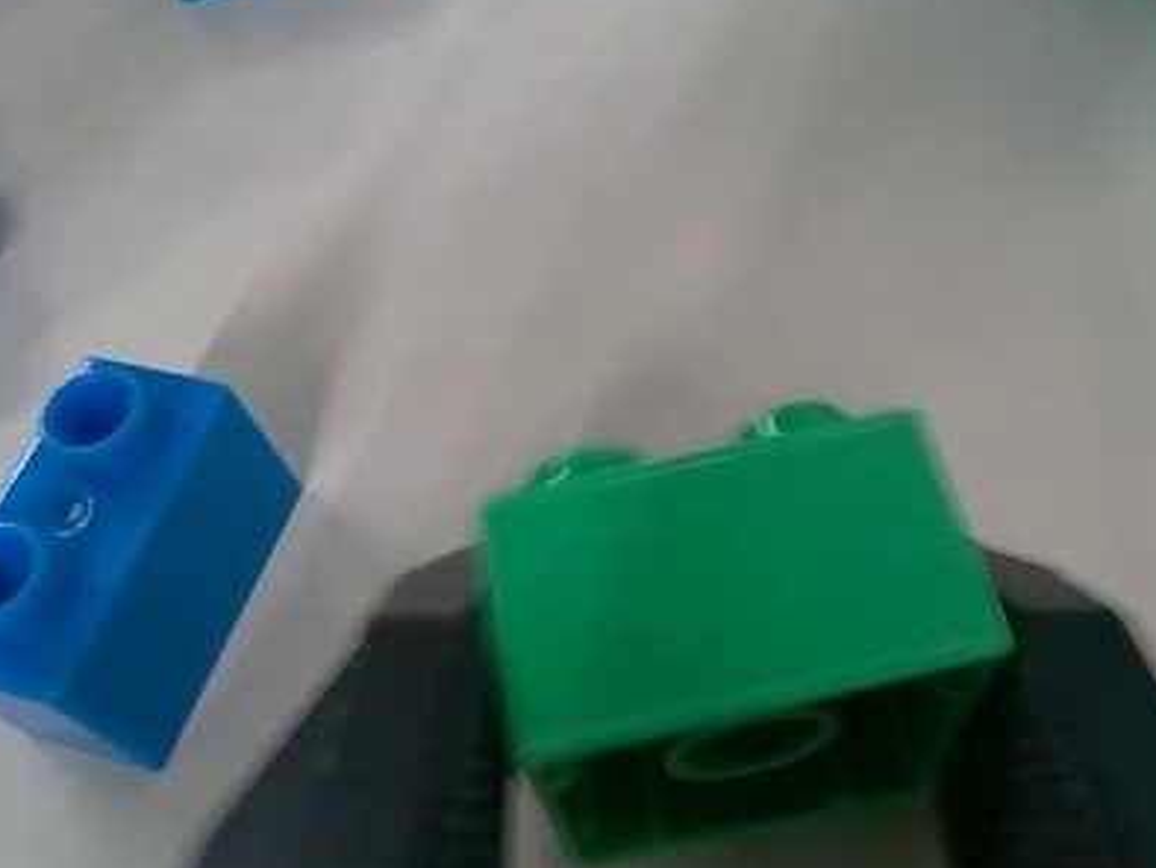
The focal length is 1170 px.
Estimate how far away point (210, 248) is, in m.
0.139
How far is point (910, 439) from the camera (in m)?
0.079
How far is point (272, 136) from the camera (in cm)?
14.8
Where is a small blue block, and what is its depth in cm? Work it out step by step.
Location: (83, 610)
Edge pixels: (0, 496), (237, 614)
Size in the image = √((237 − 0)² + (614 − 496)²) = 265 px
Physical size ≈ 2.3 cm
Distance from the camera = focal length × physical size / size in the image = 1170 × 2.3 / 265 = 10.2 cm
